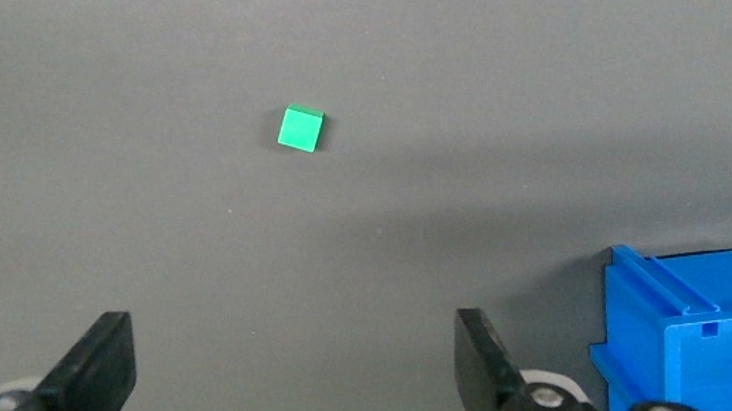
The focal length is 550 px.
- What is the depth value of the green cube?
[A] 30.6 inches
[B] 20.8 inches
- [B]
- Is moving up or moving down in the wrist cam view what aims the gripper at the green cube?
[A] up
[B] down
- [A]
